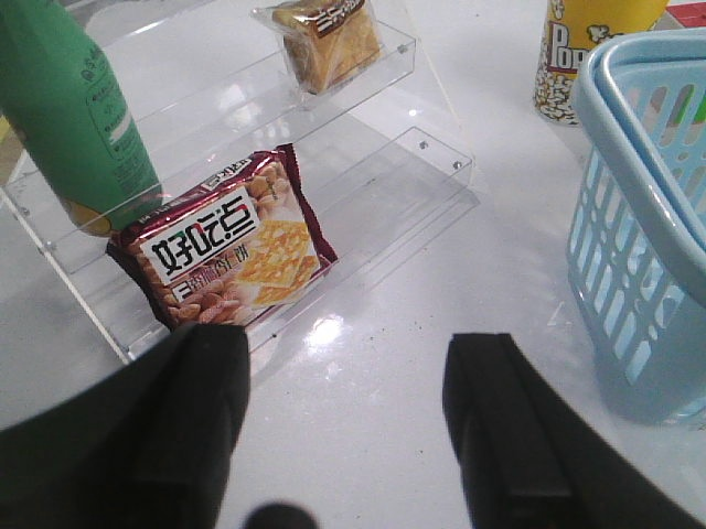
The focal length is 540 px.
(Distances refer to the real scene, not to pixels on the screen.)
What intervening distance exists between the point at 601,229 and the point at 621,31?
9.05 inches

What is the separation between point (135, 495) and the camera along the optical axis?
7.5cm

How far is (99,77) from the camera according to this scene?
0.313m

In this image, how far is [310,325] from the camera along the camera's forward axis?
17.46 inches

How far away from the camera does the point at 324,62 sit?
431 millimetres

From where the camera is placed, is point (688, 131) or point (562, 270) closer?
point (688, 131)

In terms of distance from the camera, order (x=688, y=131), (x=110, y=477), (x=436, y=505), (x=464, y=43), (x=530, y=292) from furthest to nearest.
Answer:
(x=464, y=43) → (x=530, y=292) → (x=688, y=131) → (x=436, y=505) → (x=110, y=477)

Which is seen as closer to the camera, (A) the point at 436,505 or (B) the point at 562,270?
(A) the point at 436,505

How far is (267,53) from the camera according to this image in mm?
727

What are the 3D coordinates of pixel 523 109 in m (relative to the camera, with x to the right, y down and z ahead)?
(0.192, -0.148, 0.616)

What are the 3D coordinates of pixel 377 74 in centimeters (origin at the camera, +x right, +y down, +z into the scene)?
(2.1, -14.7, 48.0)

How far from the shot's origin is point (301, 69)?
0.453 meters

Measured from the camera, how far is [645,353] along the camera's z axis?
0.341 m

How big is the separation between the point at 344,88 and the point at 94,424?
1.362ft

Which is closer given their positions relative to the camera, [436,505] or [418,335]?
[436,505]

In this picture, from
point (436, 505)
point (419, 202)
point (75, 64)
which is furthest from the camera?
point (419, 202)

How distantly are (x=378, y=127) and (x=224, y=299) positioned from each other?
30.4 centimetres

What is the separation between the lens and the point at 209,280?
380 millimetres

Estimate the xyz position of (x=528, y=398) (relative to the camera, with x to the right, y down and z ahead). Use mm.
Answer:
(29, 26, 91)

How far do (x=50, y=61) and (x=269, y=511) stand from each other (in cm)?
30.1

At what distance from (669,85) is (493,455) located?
0.380 metres

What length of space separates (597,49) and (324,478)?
0.336m

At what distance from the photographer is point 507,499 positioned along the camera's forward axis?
0.072m
